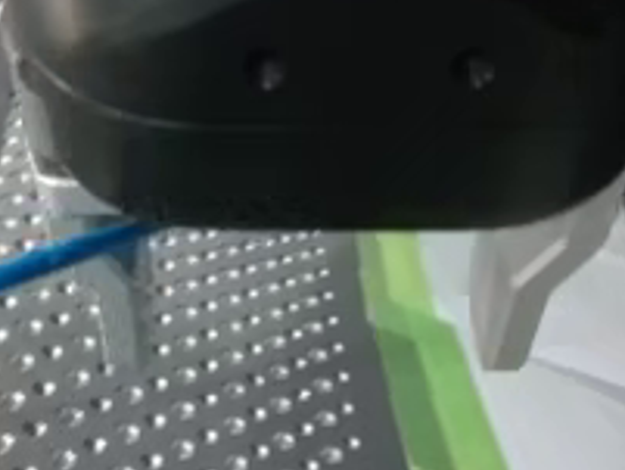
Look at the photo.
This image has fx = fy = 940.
How distant is pixel x=533, y=368 from pixel x=144, y=412? Measure in millimetres. Answer in a sentence.
The vector from pixel x=144, y=412 to pixel x=533, y=368 has a length of 235 mm.

What's the depth of pixel x=222, y=384 in this frame? Measure in millimetres. Answer in a sentence.
Seen from the camera, pixel x=222, y=384 lies at a depth of 357 mm.

I want to know how far pixel x=144, y=412 is from the camera. Measure in millimetres. Answer in a sentence.
Measured from the camera, pixel x=144, y=412 is 324 mm away.

Give me the direct distance from pixel x=209, y=406 to pixel x=387, y=328. Measure in millimetres. Answer in a sentence.
distance from pixel x=209, y=406 to pixel x=387, y=328 is roughly 131 mm

Would you say pixel x=209, y=406 or pixel x=387, y=328 is farther from the camera? Answer in a sentence.
Of the two, pixel x=209, y=406 and pixel x=387, y=328, the farther is pixel x=387, y=328.

what depth is pixel x=467, y=353 at
Measure in millimetres. Answer in a sentence.
From the lens, pixel x=467, y=353 is about 464 mm away.

Let me check the distance from pixel x=331, y=259 to pixel x=467, y=353. Measure in millimetres. Answer in a sentence.
Taking depth into account, pixel x=331, y=259 and pixel x=467, y=353 are 82 mm apart.

